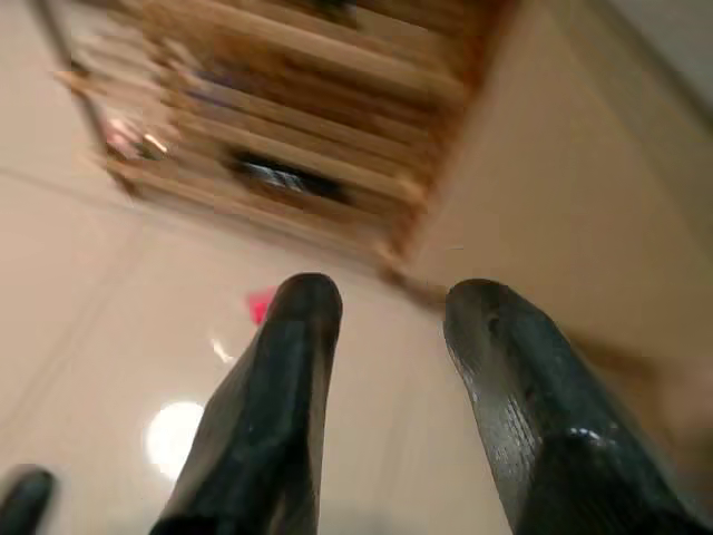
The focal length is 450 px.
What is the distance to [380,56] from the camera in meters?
0.576

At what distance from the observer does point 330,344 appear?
0.082m

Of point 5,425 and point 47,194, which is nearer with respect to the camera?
point 5,425

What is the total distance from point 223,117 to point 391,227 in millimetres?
374

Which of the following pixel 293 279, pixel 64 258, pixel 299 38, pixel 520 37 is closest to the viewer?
pixel 293 279

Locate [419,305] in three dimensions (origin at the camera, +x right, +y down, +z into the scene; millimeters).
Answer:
(121, 83, 877)

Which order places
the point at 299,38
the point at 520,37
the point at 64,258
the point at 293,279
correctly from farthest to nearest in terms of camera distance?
the point at 64,258, the point at 299,38, the point at 520,37, the point at 293,279

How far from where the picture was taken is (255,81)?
79.9 centimetres

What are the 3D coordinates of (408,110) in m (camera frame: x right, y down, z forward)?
(0.085, -0.253, 0.746)

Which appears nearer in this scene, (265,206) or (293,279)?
(293,279)

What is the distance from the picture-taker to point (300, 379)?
0.063 metres

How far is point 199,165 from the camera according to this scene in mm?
930

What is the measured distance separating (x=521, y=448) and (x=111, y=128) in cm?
101.6

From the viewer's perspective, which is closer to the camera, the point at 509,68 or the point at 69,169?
the point at 509,68

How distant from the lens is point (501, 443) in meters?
0.073

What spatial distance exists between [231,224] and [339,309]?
0.860 metres

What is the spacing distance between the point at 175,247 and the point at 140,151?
0.218 meters

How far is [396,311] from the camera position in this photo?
2.840 feet

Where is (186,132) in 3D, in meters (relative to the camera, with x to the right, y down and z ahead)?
(-0.339, -0.260, 0.889)

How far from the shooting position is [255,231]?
0.909 meters

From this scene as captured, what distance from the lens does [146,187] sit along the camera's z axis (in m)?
0.930

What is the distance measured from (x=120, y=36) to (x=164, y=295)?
46.5cm

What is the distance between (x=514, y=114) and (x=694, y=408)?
0.731 metres
